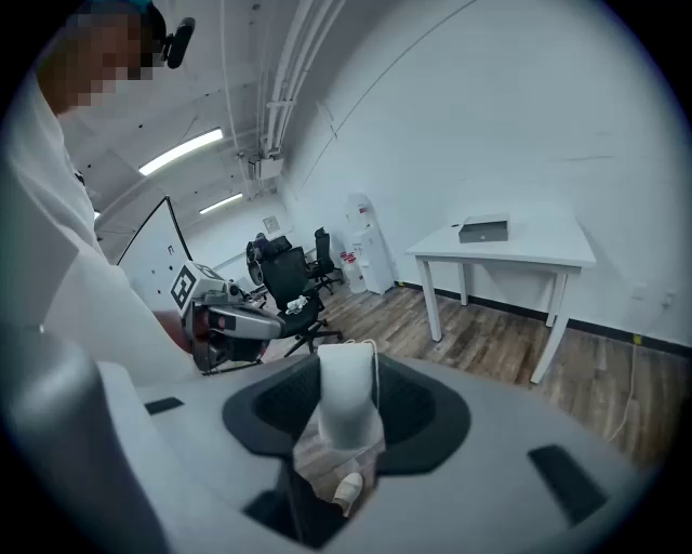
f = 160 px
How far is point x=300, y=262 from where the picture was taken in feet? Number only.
5.0

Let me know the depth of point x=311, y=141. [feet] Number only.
6.3

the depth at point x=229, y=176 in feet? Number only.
9.1

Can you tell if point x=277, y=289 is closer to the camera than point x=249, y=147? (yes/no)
Yes

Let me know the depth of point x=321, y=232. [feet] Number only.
8.6

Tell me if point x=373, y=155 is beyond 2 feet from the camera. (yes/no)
Yes

